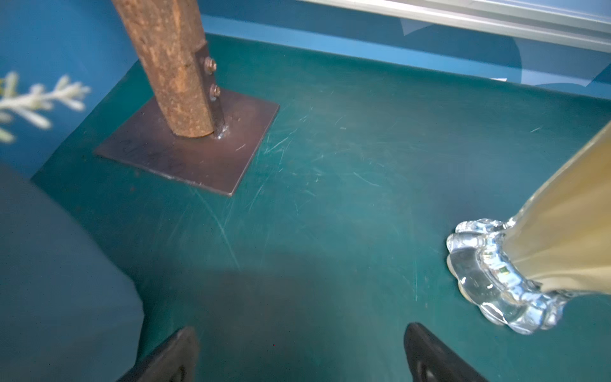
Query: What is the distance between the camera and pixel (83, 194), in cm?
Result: It's about 18.2 cm away.
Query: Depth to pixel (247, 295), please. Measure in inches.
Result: Roughly 6.2 in.
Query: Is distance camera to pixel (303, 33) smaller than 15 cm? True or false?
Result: false
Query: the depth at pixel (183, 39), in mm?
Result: That's 149 mm.
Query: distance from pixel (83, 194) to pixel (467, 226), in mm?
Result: Somewhere around 339 mm.
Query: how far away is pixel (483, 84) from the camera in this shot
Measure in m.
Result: 0.342 m.
